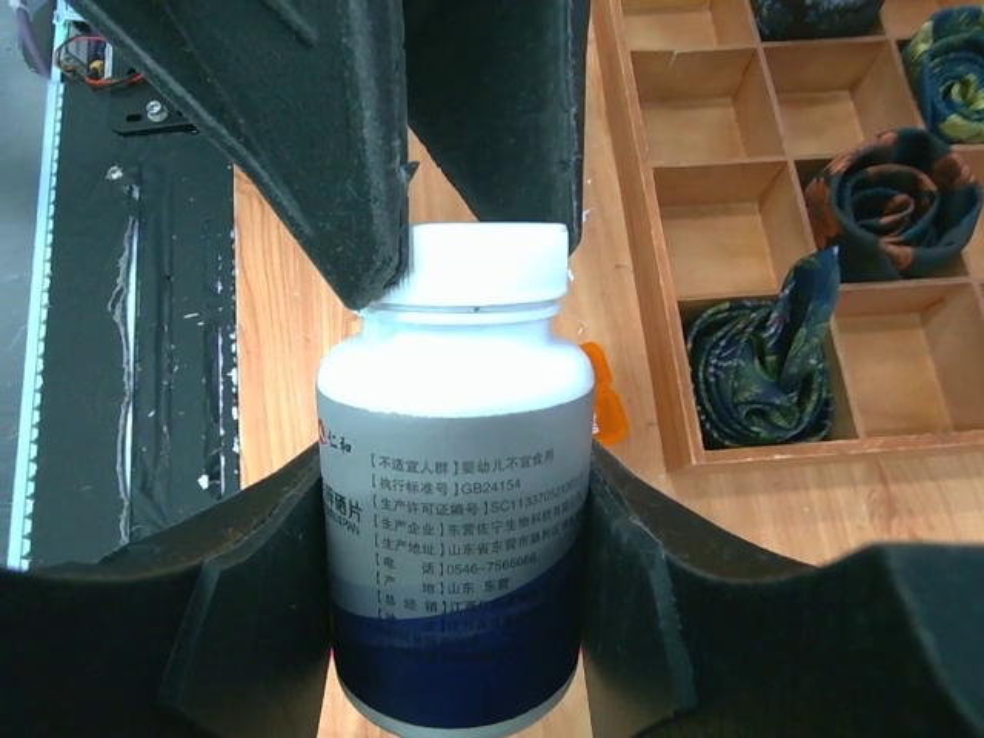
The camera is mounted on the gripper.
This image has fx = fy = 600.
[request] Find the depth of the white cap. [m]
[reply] 0.088 m
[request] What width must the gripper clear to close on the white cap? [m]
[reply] 0.012 m
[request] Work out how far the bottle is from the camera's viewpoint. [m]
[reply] 0.087 m
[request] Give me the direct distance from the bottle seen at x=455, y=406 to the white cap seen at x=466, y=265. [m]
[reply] 0.021 m
